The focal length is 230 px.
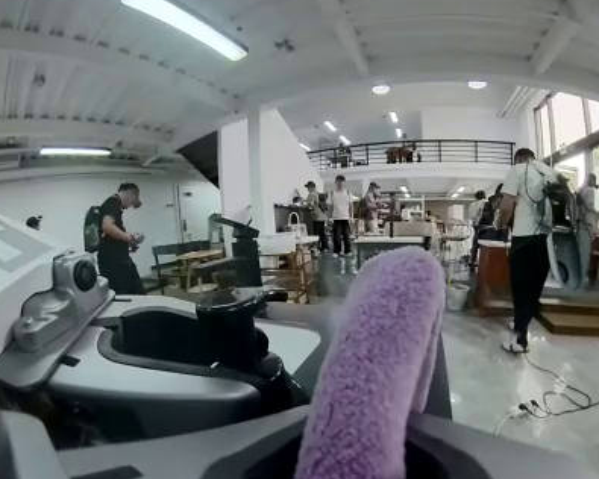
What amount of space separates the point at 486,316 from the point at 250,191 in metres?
3.409

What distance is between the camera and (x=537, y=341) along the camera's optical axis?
44.91 inches

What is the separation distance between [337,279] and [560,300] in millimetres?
2742

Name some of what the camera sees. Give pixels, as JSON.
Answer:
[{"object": "fluffy purple cloth", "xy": [369, 344]}]

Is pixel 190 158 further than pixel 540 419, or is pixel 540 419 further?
pixel 190 158

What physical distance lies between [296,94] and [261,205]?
5.092ft

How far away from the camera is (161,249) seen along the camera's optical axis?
4.007 m

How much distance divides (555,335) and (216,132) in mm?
5547

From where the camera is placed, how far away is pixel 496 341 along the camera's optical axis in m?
1.316

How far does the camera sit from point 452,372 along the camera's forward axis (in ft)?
3.682

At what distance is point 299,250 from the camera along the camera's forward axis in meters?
2.735

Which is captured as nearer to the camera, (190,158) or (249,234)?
(249,234)

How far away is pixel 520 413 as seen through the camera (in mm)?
599

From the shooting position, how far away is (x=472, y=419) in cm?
71.2

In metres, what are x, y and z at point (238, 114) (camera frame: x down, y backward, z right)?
(-1.935, -3.523, -0.971)

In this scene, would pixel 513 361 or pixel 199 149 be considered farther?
pixel 199 149

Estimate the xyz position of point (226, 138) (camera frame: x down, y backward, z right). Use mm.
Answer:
(-1759, -4021, -1282)

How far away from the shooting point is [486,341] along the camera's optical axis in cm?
135.7
